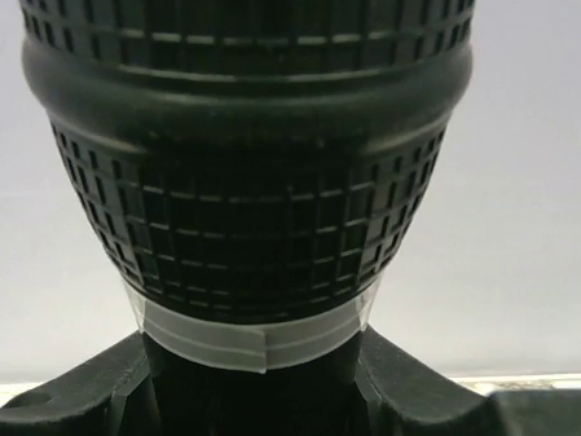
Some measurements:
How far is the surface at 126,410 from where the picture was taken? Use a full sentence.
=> From the lens, the surface at 126,410 is about 7.1 centimetres away.
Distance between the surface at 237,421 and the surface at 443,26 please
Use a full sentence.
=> The 3D distance between the surface at 237,421 and the surface at 443,26 comes to 6.1 centimetres.
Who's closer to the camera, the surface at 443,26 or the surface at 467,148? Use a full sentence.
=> Comparing how far the surface at 443,26 and the surface at 467,148 are from the camera, the nearer is the surface at 443,26.
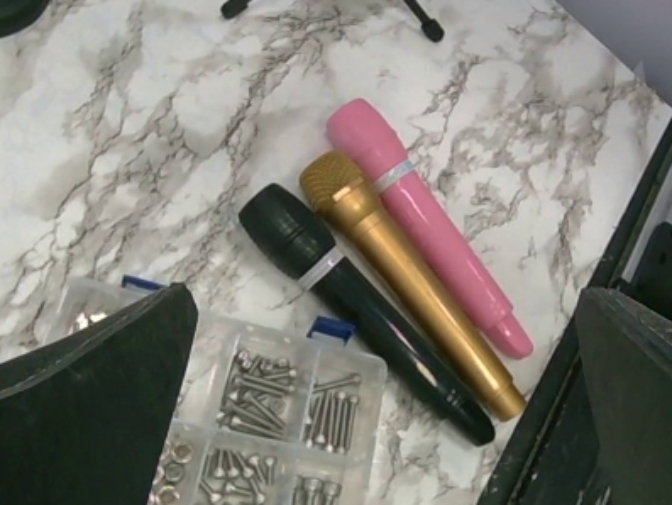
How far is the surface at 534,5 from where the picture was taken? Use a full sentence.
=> From the lens, the surface at 534,5 is about 67.6 centimetres away.
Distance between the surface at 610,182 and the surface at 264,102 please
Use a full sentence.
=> The 3D distance between the surface at 610,182 and the surface at 264,102 comes to 34.0 centimetres.
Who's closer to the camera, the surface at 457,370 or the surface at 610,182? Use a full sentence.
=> Comparing how far the surface at 457,370 and the surface at 610,182 are from the camera, the nearer is the surface at 457,370.
